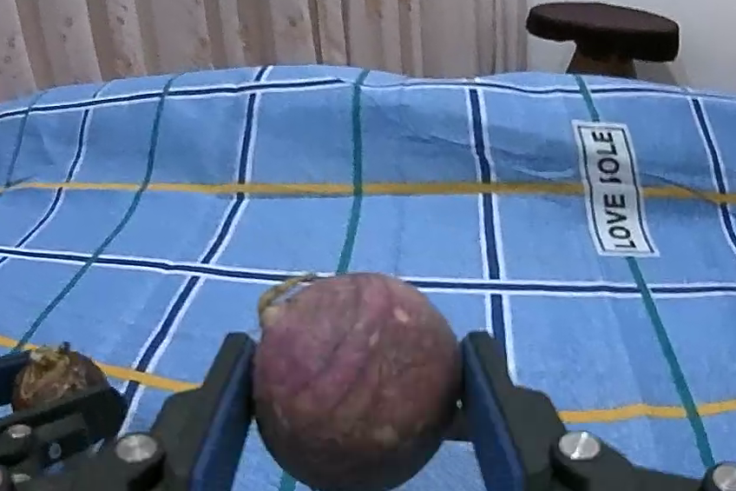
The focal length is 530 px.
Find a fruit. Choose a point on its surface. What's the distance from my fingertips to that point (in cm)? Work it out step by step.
Where the fingertips would meet: pixel (357, 358), depth ≈ 12.9 cm
Fruit: pixel (358, 382), depth ≈ 9.5 cm
Forward = object depth - fingertip depth = 9.5 - 12.9 = -3.4 cm
Right of the fingertips ≈ 0.0 cm
Down from the fingertips ≈ -0.5 cm
Distance = sqrt(forward^2 + right^2 + down^2) = sqrt((-3.4)^2 + 0.0^2 + (-0.5)^2) = 3.4 cm
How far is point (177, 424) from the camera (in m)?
0.08
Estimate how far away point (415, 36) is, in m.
1.86
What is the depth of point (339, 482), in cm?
9.8
